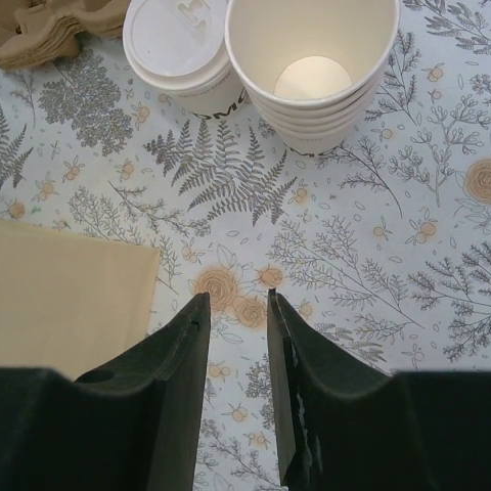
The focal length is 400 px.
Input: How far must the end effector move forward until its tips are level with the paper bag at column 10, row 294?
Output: Close to 35 millimeters.
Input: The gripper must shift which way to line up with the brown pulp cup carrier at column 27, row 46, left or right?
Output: Left, as far as I can tell.
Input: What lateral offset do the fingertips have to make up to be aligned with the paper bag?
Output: It comes to 120 millimeters to the left.
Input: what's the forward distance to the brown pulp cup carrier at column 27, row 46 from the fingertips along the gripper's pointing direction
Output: Approx. 296 millimeters.
